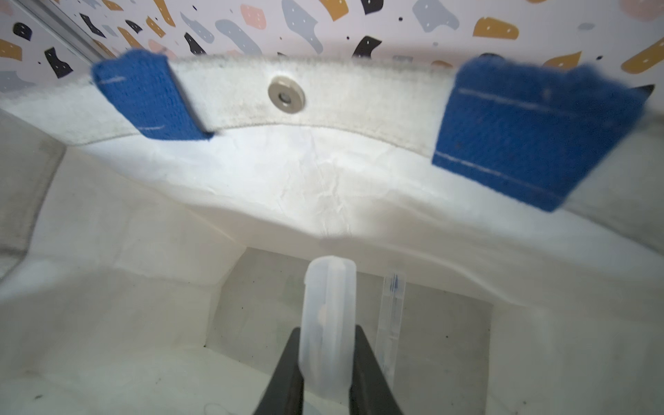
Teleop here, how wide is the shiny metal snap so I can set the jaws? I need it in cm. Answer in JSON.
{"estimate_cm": 1.5}

